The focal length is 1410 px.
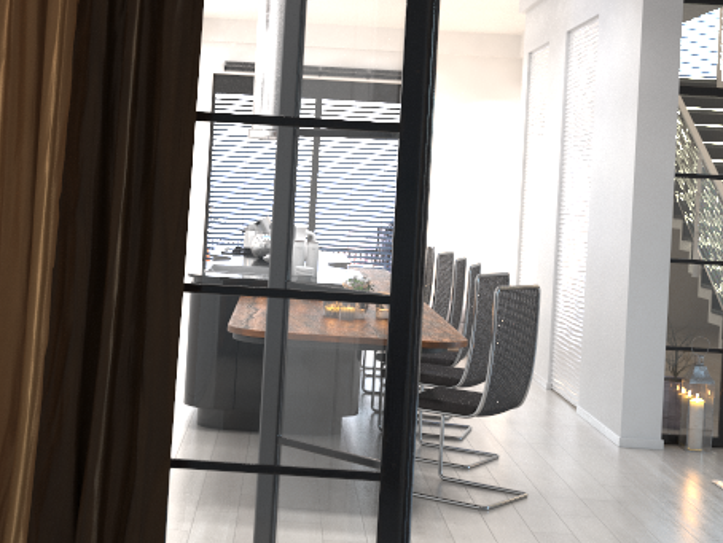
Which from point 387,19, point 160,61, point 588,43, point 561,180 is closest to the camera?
point 160,61

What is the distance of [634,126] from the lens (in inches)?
335

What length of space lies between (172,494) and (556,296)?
6.91m

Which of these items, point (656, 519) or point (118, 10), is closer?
point (118, 10)

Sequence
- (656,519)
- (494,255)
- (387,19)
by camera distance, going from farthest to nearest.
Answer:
(494,255) → (656,519) → (387,19)

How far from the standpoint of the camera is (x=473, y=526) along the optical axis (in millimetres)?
6263

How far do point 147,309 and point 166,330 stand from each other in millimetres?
81

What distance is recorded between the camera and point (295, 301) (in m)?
4.23

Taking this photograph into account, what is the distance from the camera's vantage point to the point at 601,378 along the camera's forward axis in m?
9.12

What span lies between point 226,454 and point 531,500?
2.94 m

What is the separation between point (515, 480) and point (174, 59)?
13.4ft

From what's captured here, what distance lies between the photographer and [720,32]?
28.3 feet

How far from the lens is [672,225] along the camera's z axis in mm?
8695

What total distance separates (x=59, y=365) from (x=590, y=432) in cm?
565

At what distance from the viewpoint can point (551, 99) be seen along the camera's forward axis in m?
11.2

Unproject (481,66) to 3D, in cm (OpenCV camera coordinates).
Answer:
(142, -244, 1675)

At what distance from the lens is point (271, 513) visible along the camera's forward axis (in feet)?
14.0

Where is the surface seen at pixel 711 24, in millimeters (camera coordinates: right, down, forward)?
(2107, -1496, 8629)

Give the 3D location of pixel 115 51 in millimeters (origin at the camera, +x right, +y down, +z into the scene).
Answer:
(-687, -613, 3876)

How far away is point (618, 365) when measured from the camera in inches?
341

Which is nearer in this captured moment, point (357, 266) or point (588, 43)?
point (357, 266)

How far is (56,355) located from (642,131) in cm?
531

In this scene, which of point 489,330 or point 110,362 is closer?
point 110,362
